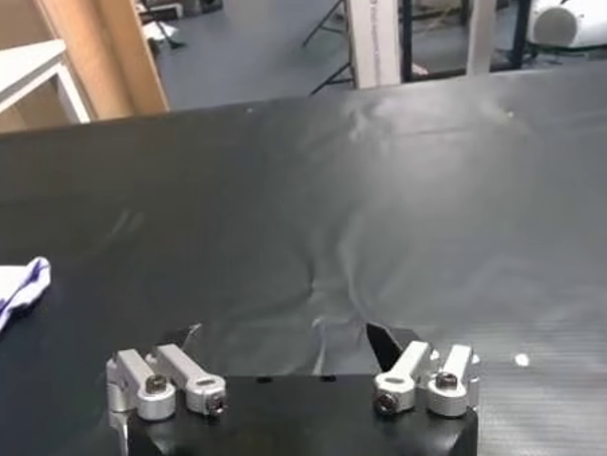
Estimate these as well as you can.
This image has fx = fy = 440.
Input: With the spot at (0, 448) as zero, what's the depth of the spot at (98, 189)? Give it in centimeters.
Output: 21.7 cm
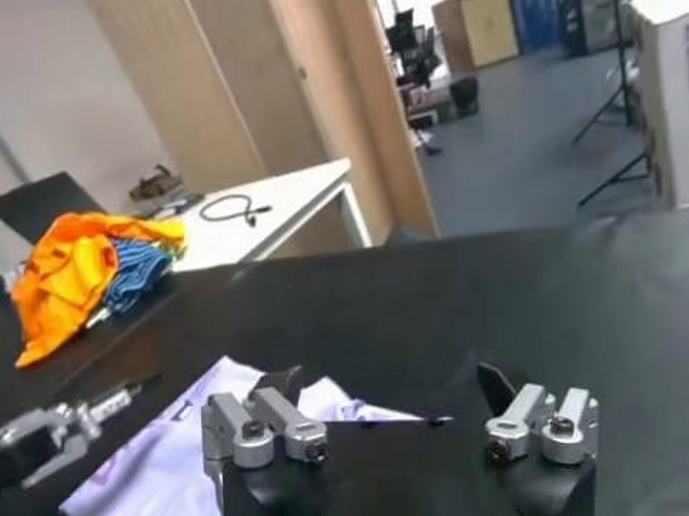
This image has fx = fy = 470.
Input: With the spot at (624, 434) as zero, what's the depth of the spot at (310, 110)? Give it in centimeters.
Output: 174.7 cm
